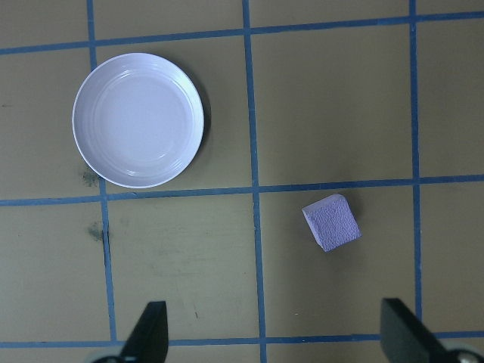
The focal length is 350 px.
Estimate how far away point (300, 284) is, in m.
0.541
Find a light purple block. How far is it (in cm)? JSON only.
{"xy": [331, 222], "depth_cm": 47.2}
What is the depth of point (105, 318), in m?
0.562
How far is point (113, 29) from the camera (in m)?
0.538
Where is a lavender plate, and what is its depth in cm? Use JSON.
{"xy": [138, 119], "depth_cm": 53.9}
